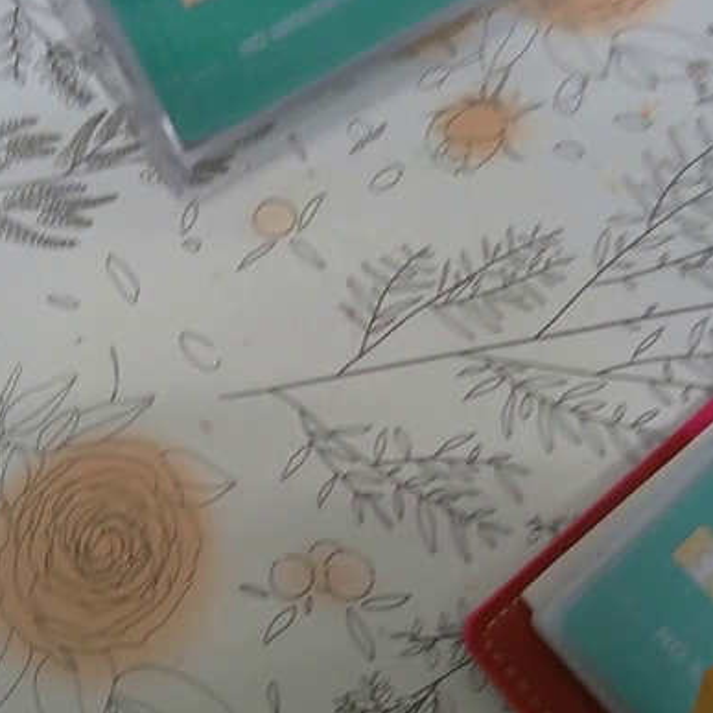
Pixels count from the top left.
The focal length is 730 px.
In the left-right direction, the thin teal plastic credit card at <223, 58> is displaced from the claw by 2 cm left.
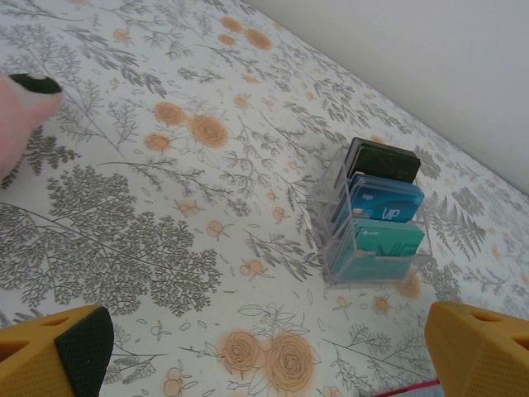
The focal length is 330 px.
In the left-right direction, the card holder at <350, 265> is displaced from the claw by 8 cm right.
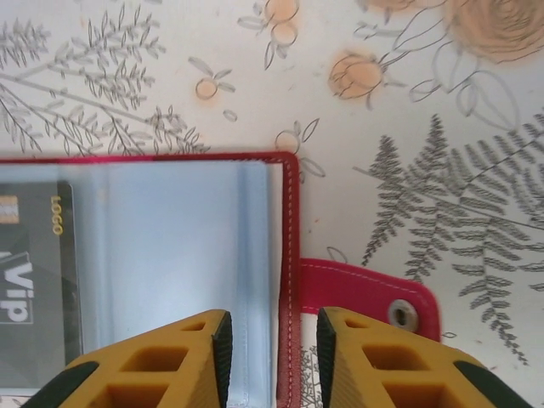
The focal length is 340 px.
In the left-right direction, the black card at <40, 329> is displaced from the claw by 10 cm left.
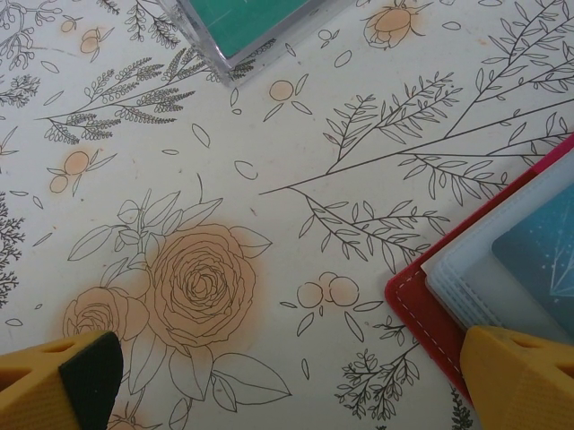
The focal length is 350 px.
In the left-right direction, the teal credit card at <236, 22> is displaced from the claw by 2 cm left.
